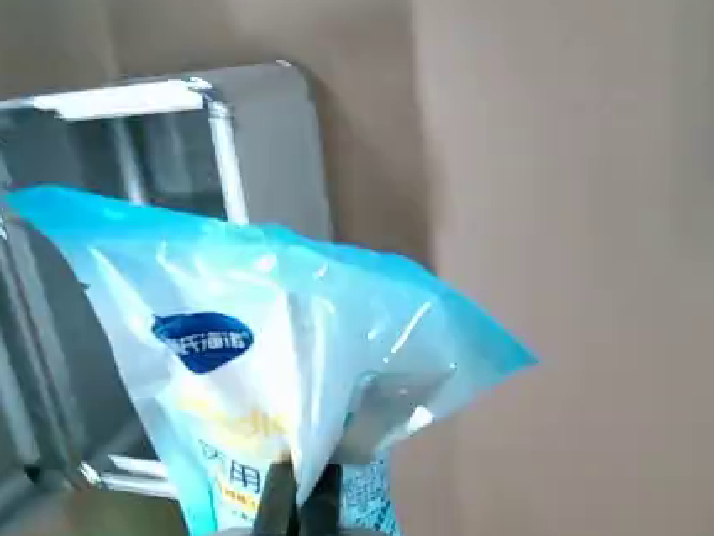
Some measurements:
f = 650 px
the bright-blue plastic packet seen at (251, 346) range from camera:
14.2 cm.
lens-to-surface at (251, 373) distance:
14.5 cm.
the surface at (131, 91) z distance from camera:
31.2 cm.
the surface at (491, 520) camera range:
48.8 cm.
